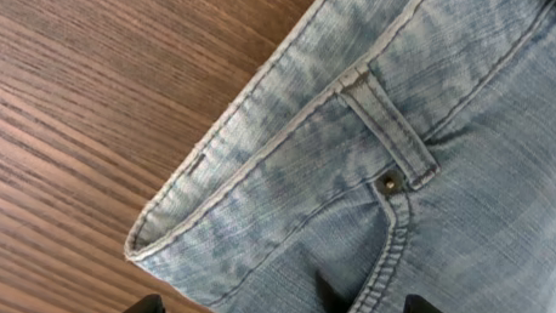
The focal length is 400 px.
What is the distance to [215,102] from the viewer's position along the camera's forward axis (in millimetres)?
146

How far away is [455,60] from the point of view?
0.15m

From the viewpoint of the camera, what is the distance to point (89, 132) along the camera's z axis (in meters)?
0.14

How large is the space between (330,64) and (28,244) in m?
0.14

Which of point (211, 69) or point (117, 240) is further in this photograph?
point (117, 240)

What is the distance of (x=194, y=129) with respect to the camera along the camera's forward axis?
148 mm

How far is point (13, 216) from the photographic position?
153mm

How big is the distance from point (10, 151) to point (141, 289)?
0.08 meters

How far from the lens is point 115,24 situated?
131mm

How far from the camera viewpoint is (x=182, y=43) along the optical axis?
0.445 ft

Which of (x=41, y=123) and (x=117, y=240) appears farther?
(x=117, y=240)

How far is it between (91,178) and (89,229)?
0.078ft

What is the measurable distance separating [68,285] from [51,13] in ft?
0.37

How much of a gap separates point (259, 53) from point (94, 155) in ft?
0.23

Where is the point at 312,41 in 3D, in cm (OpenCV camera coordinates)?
(1.2, -4.0, 13.9)

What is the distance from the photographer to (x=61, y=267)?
6.52 inches

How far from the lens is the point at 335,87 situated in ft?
0.48

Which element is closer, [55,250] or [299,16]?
[299,16]

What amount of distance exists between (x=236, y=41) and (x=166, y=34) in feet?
0.08

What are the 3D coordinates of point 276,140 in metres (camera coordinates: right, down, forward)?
(-0.001, -0.006, 0.148)

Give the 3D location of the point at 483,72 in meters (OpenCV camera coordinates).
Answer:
(0.082, -0.034, 0.157)
